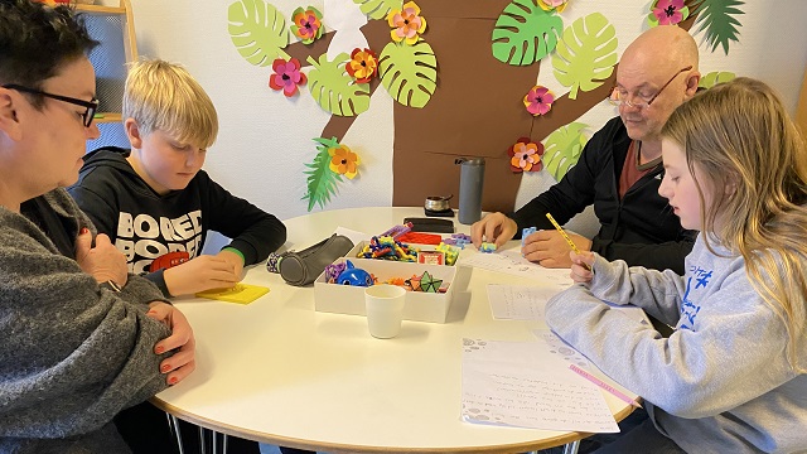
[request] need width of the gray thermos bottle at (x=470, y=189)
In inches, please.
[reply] 2.6in
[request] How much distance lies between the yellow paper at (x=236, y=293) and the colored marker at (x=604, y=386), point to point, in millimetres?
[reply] 766mm
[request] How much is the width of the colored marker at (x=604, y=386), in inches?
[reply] 0.4in
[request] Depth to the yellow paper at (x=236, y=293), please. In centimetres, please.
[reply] 152.1cm
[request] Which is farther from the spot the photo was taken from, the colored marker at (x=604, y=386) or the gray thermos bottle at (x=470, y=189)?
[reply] The gray thermos bottle
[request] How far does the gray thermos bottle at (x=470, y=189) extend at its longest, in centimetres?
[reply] 19.8cm
